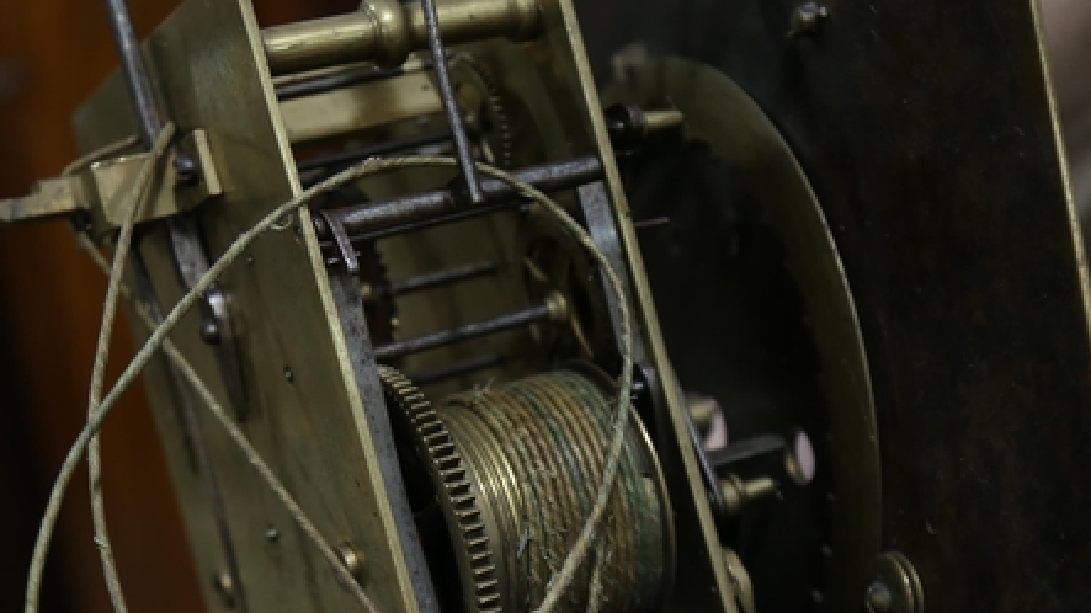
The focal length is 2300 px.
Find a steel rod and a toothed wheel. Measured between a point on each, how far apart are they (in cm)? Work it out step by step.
Steel rod: at (456, 205), depth ≈ 42.3 cm
Toothed wheel: at (454, 510), depth ≈ 41.2 cm
Difference across the image ≈ 5.6 cm
Depth difference = 42.3 − 41.2 = 1.1 cm
Straight-line distance = √(difference across the image² + depth difference²) = √(5.6² + 1.1²) = 5.7 cm
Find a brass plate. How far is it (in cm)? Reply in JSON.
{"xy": [316, 464], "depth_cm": 42.7}
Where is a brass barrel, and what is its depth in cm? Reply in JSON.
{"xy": [402, 28], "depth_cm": 43.3}
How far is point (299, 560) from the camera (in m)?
0.448
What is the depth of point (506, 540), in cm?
41.7
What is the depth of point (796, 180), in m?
0.455
